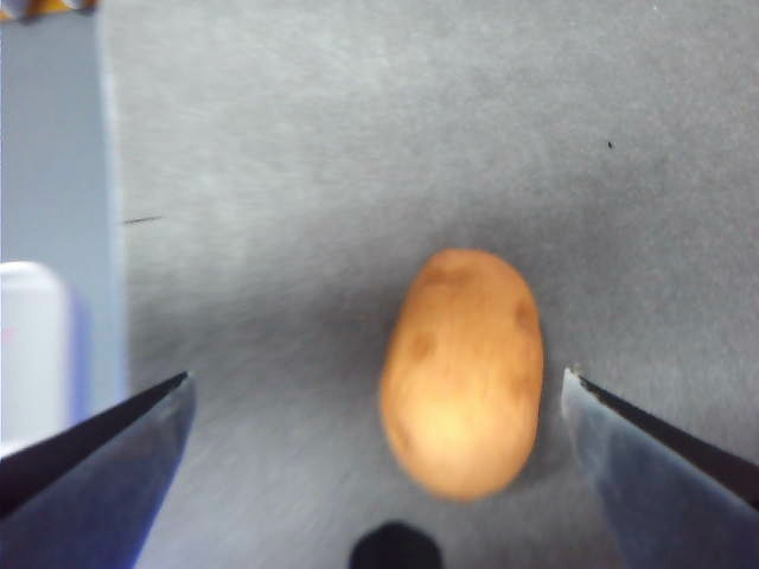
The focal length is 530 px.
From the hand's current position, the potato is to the right.
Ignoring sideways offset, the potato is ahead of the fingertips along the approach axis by 45 millimetres.
